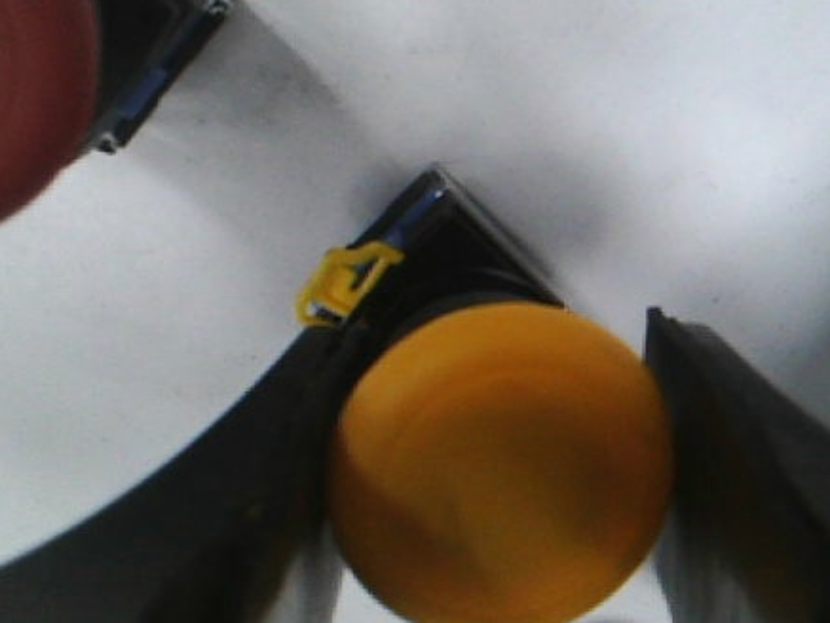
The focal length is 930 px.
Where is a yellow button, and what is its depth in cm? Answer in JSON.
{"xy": [500, 471], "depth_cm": 9.8}
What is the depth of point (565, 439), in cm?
9.9
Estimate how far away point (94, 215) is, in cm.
16.0
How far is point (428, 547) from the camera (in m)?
0.097
